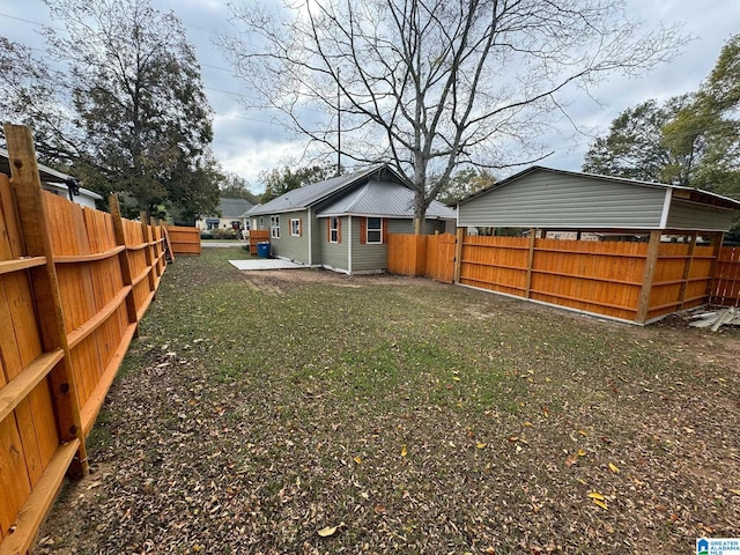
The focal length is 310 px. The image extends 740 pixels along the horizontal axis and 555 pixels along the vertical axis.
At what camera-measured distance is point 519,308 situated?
7.96m

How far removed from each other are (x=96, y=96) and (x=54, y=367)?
25.7m

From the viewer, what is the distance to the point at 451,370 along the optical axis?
427 centimetres

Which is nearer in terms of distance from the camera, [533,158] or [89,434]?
[89,434]

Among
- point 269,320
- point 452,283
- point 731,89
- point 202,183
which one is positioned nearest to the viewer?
point 269,320

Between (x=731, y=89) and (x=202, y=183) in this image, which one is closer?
(x=731, y=89)

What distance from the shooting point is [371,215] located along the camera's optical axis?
515 inches

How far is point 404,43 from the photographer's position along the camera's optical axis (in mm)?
12055

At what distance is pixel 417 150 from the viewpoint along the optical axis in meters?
13.0

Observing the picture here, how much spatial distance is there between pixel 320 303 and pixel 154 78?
23.1 m

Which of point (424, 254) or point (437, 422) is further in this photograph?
point (424, 254)

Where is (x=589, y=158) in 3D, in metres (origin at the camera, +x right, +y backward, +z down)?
(19.46, -27.33, -10.53)

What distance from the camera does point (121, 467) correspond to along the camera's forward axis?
235 cm

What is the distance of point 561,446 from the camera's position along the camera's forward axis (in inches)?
112

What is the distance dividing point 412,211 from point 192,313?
10.4 metres

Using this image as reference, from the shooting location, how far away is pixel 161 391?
137 inches

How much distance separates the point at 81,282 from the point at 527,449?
14.1 ft

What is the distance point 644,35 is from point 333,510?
570 inches

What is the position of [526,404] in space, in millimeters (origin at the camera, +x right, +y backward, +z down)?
(1793, -3521, 1449)

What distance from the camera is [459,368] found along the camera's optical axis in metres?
4.34

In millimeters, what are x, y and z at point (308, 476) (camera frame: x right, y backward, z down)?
(-481, -2395, 1552)

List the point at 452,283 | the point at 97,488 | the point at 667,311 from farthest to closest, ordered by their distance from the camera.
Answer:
the point at 452,283, the point at 667,311, the point at 97,488

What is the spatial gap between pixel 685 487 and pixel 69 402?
4.62m
